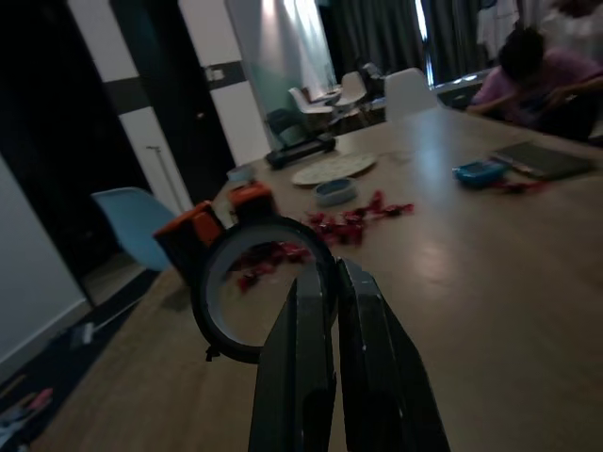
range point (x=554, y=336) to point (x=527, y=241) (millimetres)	140
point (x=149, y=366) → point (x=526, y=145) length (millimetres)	656
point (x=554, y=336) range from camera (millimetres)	269
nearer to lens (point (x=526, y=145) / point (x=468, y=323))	point (x=468, y=323)
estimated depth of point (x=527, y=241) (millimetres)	382
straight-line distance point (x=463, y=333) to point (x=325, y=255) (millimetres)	241
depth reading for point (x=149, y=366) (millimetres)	409
